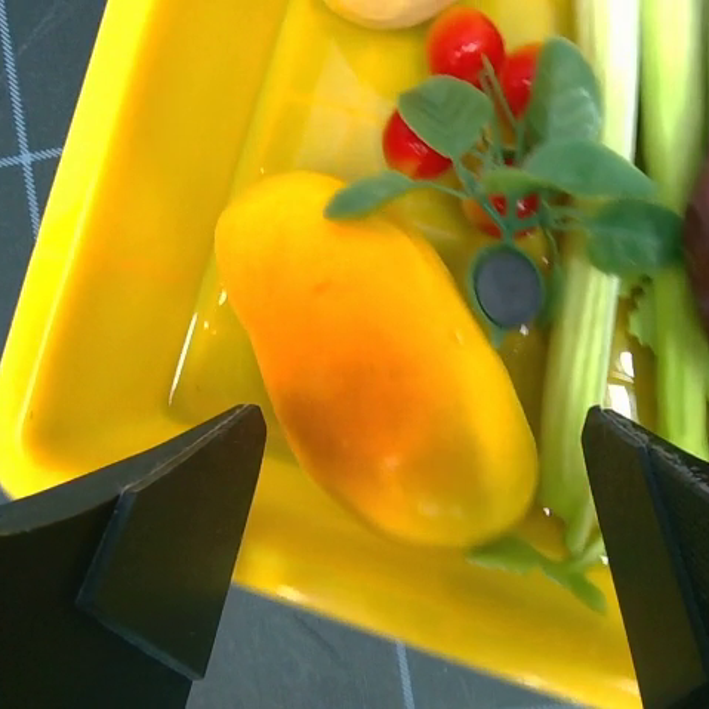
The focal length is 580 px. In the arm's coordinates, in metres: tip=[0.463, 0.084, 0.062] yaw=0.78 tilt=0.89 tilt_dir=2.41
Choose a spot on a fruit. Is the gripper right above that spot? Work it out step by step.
Fruit: at (394, 401)
Where the gripper would land: (420, 423)
Offset right in the picture ≈ -0.005 m
Offset up in the picture ≈ 0.006 m
Picture right, in the arm's axes = (cos(yaw), sin(yaw)) = (cos(0.78), sin(0.78)) = (0.711, 0.703)
Picture up, in the arm's axes = (-sin(yaw), cos(yaw)) = (-0.703, 0.711)
Move = offset right × picture right + offset up × picture up = -0.005 × (0.711, 0.703) + 0.006 × (-0.703, 0.711) = (-0.008, 0.001) m
New position = tip + move = (0.463, 0.084) + (-0.008, 0.001) = (0.455, 0.085) m
Distance to move = √((-0.008)² + 0.001²) = 0.008 m
Lined up (within 0.02 m)? 0.008 < 0.02, so yes
